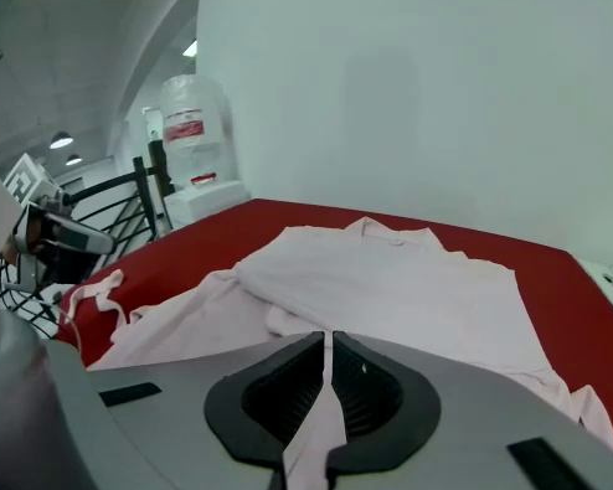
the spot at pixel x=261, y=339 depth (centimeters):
20
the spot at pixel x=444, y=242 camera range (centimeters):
36
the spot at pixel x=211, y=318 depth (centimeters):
24
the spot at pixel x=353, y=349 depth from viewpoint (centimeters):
8
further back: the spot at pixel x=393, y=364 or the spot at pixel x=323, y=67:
spot at pixel x=323, y=67
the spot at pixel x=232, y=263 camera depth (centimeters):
38
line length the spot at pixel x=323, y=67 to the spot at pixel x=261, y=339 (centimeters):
70
